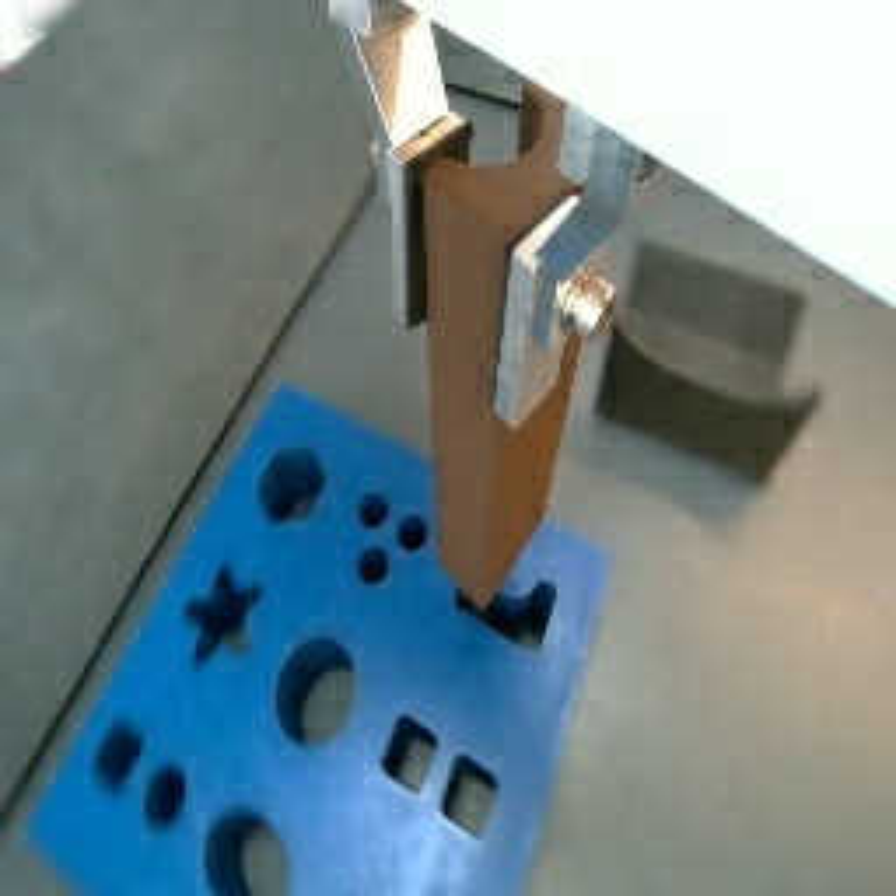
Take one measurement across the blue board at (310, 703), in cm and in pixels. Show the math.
Actual span: about 22.7 cm
Endpoints: (148, 619), (540, 822)
Apparent span = sqrt((540 - 148)^2 + (822 - 619)^2) = 441 px
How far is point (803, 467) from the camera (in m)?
0.368
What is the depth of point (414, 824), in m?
0.259
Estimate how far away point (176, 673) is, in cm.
29.7
